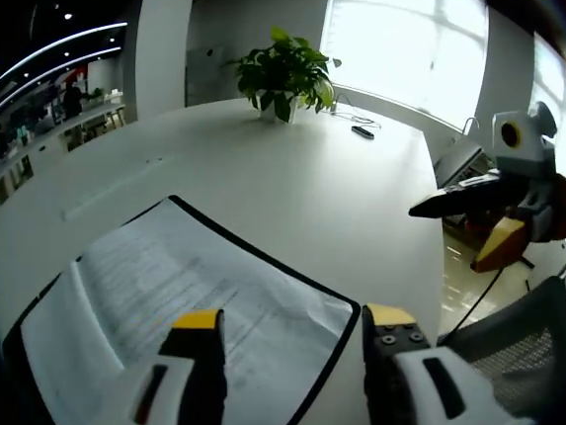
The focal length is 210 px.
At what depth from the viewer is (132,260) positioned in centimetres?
19.1

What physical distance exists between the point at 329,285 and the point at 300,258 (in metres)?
0.047

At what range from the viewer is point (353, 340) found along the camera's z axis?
0.526 ft

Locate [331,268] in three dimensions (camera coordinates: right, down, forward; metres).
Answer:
(0.056, 0.065, 0.230)

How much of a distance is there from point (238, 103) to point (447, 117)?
6.522 feet

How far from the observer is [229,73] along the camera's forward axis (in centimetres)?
236.1

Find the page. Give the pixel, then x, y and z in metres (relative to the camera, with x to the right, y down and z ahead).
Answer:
[209, 294], at (-0.070, 0.077, 0.179)

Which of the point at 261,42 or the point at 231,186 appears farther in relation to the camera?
the point at 261,42

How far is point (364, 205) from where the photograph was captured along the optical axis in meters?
0.342

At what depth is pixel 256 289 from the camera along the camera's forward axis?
7.52 inches

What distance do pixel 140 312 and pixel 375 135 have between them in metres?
0.916

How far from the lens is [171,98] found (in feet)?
7.159

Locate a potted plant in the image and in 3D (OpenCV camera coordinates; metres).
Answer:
(283,77), at (-0.001, -0.428, 0.561)

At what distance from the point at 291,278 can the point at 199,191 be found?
0.716ft

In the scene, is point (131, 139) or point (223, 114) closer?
point (131, 139)

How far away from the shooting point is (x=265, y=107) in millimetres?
627

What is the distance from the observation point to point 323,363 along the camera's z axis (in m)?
0.136

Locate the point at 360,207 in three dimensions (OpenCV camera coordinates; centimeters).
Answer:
(13.0, -0.9, 33.4)

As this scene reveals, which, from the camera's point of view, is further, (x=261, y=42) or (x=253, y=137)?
(x=261, y=42)
